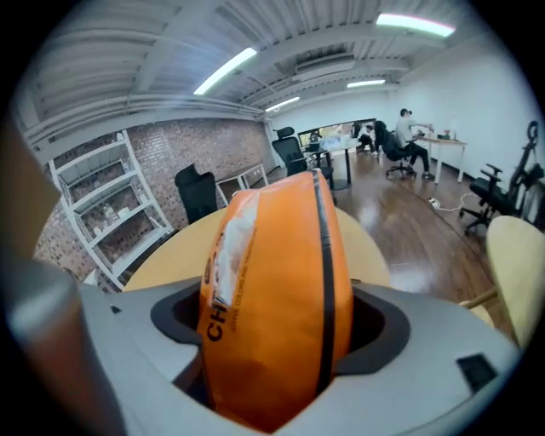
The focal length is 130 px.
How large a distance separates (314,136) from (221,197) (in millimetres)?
3554

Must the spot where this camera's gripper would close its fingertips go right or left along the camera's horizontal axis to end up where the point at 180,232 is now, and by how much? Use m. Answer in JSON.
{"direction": "left", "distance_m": 0.551}

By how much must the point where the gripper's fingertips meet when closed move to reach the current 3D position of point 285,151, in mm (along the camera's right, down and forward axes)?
(134, -851, 1465)

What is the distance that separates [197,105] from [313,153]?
2.480 metres

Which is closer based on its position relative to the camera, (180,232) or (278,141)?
(180,232)

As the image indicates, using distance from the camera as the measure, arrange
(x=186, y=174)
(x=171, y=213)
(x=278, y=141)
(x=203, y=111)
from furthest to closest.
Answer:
(x=203, y=111), (x=171, y=213), (x=278, y=141), (x=186, y=174)

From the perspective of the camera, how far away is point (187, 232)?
0.627m

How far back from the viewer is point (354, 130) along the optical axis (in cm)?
371.4

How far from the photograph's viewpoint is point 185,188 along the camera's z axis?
1046mm

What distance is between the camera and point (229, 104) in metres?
2.472

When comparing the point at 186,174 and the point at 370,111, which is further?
the point at 370,111

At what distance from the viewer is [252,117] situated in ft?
13.137

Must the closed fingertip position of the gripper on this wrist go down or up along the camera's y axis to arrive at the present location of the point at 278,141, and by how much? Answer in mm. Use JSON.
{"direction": "up", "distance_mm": 959}

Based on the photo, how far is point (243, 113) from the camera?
11.611ft

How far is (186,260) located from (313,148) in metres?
2.090

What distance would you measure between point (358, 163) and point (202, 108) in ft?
13.727

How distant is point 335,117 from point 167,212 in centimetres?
558.4

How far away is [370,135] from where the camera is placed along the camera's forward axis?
347.2cm

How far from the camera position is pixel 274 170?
16.337ft

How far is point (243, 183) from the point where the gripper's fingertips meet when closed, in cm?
367.7

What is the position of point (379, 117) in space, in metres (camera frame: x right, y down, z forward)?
(3.684, -3.363, 3.157)

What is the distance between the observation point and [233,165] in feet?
10.668

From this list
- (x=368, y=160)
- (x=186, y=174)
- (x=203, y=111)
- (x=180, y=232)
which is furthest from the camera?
(x=368, y=160)

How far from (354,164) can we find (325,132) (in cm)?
220.9

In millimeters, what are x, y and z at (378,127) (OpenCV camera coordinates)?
(1675, -1389, 1514)

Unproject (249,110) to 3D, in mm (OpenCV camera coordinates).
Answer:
(-837, -3180, 3317)

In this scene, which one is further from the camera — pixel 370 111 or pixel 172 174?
pixel 370 111
